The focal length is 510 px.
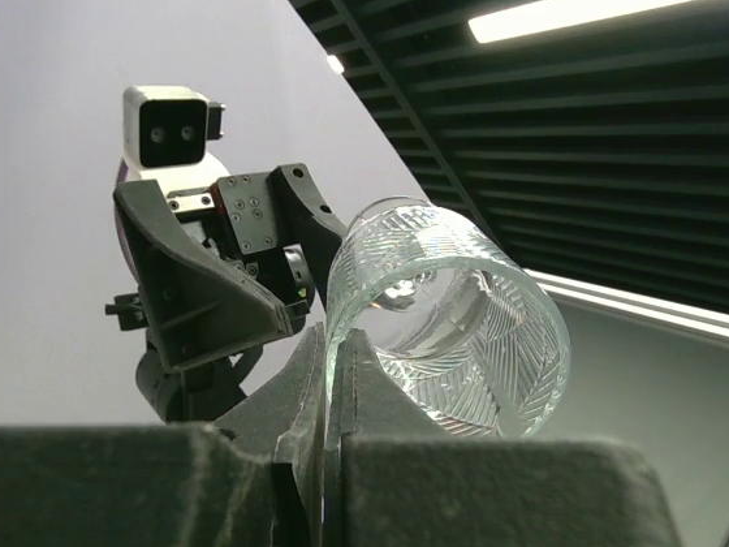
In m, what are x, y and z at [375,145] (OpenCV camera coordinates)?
(0.017, -0.202, 0.805)

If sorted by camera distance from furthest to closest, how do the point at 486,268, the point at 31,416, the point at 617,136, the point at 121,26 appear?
the point at 617,136 → the point at 31,416 → the point at 121,26 → the point at 486,268

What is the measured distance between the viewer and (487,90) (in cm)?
236.7

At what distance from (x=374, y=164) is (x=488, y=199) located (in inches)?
94.07

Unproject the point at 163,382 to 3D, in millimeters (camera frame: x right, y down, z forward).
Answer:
(-146, 79, 368)

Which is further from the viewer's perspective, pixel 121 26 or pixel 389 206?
pixel 121 26

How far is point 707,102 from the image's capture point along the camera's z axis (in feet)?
5.974

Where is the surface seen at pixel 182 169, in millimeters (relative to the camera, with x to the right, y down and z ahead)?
(-112, -64, 313)

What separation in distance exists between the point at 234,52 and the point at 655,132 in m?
1.848

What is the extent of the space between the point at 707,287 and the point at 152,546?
327.3cm

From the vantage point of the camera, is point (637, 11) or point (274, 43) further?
point (637, 11)

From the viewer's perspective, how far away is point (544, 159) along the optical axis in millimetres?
2515

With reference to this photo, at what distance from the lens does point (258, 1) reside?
660mm

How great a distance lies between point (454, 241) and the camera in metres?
0.151

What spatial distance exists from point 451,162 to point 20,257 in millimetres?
2597

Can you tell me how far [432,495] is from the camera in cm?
3.1

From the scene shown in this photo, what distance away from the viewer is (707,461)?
2347 mm

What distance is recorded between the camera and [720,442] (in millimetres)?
2385

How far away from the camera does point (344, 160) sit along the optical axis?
779 mm

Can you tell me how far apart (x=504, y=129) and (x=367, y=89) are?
812 millimetres

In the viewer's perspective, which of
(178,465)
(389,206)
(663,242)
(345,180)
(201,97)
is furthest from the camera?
(663,242)

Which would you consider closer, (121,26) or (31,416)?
(121,26)

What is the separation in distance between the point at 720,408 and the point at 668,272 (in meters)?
0.726
